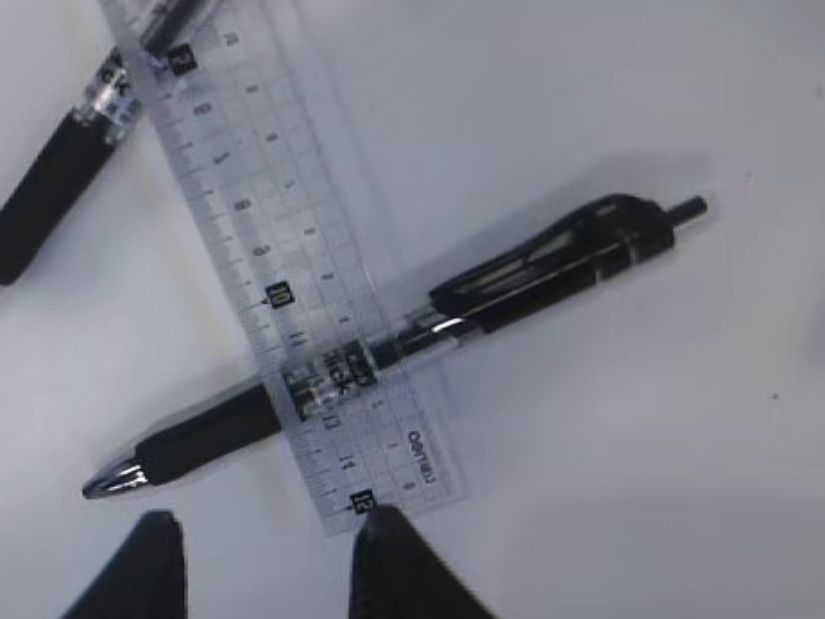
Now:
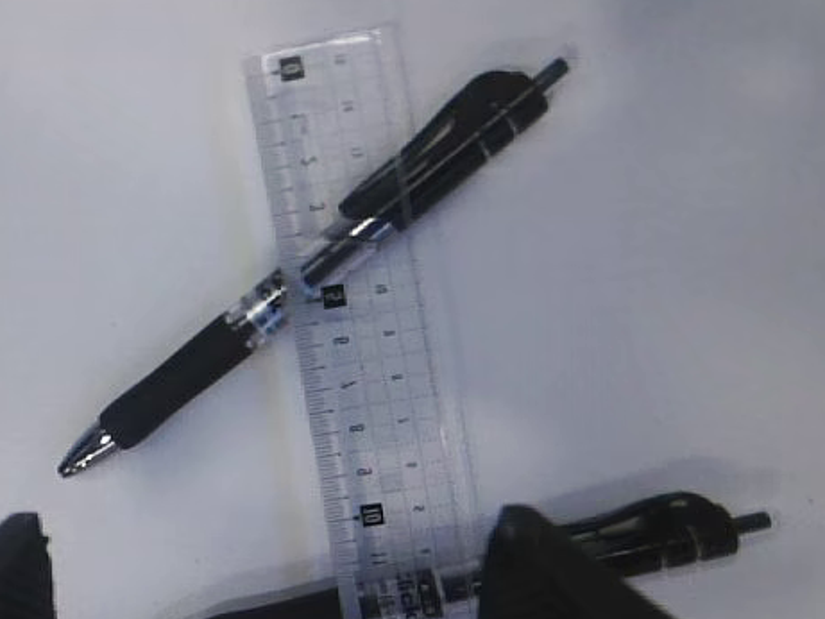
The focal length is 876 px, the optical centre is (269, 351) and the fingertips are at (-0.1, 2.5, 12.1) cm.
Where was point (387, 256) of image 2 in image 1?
out of view
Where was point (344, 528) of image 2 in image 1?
[255, 315]
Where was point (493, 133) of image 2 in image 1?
out of view
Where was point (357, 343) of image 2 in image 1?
[220, 108]
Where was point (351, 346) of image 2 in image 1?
[214, 113]
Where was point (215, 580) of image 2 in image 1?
[141, 399]
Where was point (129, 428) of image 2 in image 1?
[4, 263]
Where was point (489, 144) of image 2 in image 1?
out of view
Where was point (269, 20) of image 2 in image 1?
out of view
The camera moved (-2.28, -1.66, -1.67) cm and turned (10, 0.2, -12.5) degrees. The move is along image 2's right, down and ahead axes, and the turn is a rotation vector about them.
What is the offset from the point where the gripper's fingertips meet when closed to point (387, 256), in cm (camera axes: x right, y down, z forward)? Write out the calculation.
Match in image 1: out of view, so can't triangulate
Estimated depth: about 20.1 cm
Right of the camera = (x - centre x) * depth / focal length = (387 - 269) * 20.1 / 876 = 2.7 cm
Down from the camera = (y - centre y) * depth / focal length = (256 - 351) * 20.1 / 876 = -2.2 cm
Offset = (right, down, depth) - fingertips = (2.7, -2.2, 20.1) - (-0.1, 2.5, 12.1) = (2.8, -4.7, 8.0) cm
Between the fingers? no
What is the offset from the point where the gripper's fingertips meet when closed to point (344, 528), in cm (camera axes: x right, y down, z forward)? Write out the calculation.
Match in image 1: (255, 315)
Lens distortion: small
Without the rotation = (255, 315) rotated by (-10, -0.2, 12.5) degrees = (243, 465)
Parallax in x = 243 - 344 = -101 px
Pixels from centre = 243 - 269 = -26 px
Depth = (focal length * move right - pixels from centre * move ahead) / parallax = (876 * (-2.28) - (-26) * (-1.67)) / (-101) = (-1997.28 - 43.42) / (-101) = -2040.7 / (-101) = 20.2 cm
Right of the camera = (x - centre x) * depth / focal length = (344 - 269) * 20.2 / 876 = 1.7 cm
Down from the camera = (y - centre y) * depth / focal length = (528 - 351) * 20.2 / 876 = 4.1 cm
Offset = (right, down, depth) - fingertips = (1.7, 4.1, 20.2) - (-0.1, 2.5, 12.1) = (1.8, 1.6, 8.1) cm
Between the fingers? no
